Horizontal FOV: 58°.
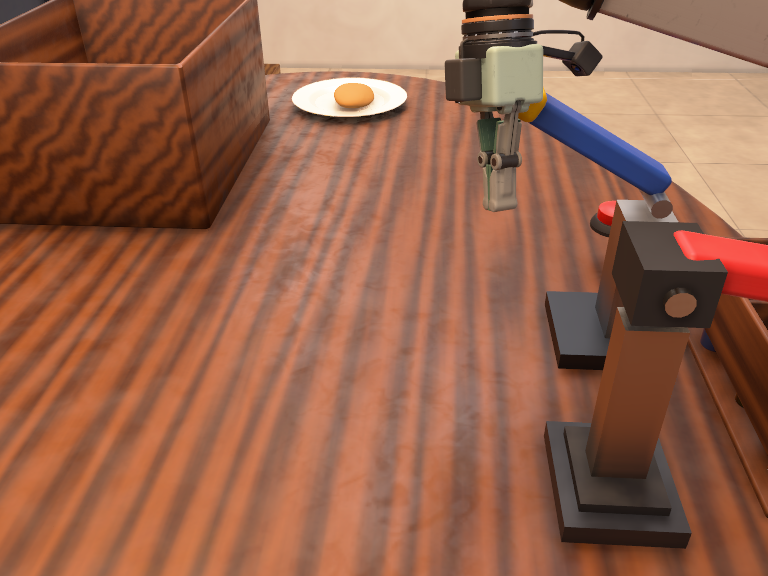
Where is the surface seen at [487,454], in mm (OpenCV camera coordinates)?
(106, 171, 715)

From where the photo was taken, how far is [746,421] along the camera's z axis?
0.739m

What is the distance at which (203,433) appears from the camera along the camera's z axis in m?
0.743

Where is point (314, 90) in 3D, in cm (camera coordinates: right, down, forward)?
(-16.1, -45.9, 161.5)

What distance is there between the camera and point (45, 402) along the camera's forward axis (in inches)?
30.88

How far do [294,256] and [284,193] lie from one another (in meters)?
0.213

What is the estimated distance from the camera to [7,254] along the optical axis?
3.447ft

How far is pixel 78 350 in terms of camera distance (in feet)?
2.823

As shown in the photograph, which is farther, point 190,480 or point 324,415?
point 324,415

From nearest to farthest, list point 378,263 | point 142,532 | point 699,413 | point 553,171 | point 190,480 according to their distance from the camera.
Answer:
point 142,532 → point 190,480 → point 699,413 → point 378,263 → point 553,171

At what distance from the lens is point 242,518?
2.142 feet

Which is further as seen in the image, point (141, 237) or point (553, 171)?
point (553, 171)

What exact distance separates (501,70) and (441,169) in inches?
27.37

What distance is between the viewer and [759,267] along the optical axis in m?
0.507

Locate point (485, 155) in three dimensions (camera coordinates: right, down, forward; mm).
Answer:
(96, -125, 656)

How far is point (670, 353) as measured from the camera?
0.561 meters

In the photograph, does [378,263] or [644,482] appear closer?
[644,482]

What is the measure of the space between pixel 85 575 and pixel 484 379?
1.483 ft

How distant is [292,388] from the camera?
0.800m

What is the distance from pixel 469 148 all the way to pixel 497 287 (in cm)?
48.5

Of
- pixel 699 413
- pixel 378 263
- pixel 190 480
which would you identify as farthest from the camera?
pixel 378 263

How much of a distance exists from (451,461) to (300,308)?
0.322 metres

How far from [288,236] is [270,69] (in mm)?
2986
